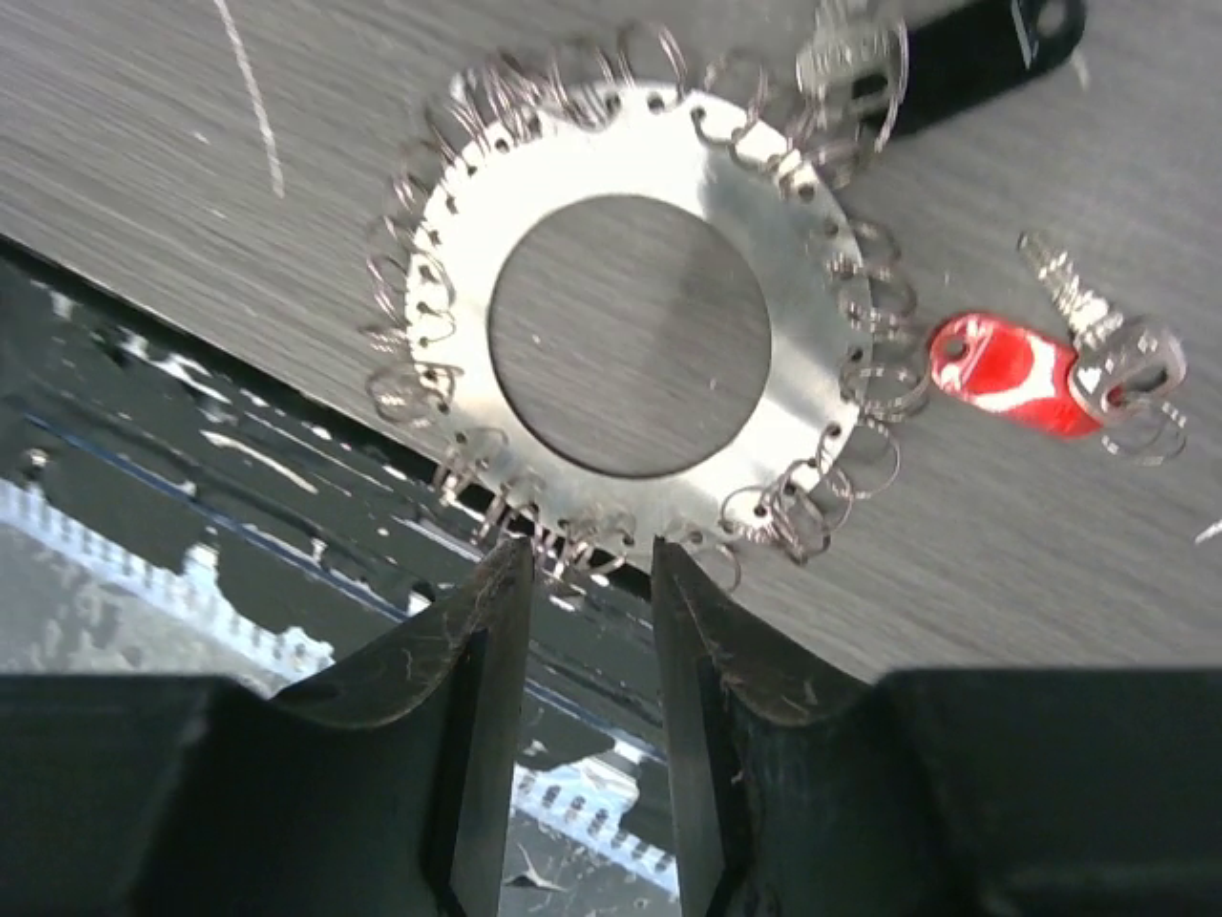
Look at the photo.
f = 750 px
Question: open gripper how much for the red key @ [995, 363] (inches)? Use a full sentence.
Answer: The real width of the red key @ [995, 363] is roughly 0.9 in.

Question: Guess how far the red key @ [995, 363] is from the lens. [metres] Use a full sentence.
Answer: The red key @ [995, 363] lies at roughly 0.193 m from the camera.

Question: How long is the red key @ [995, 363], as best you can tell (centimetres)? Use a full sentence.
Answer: The overall length of the red key @ [995, 363] works out to 3.7 cm.

